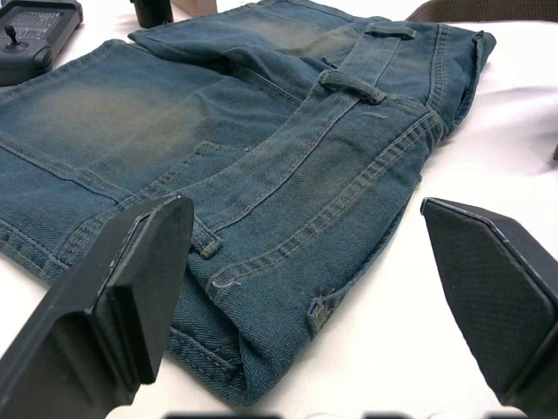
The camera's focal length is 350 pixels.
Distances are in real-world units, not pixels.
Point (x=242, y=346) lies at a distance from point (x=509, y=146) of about 0.250m.
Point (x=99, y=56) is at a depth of 0.380m.
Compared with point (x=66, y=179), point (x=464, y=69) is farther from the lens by 0.099m.
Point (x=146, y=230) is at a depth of 0.071m.
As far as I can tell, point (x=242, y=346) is 0.153m from the camera.
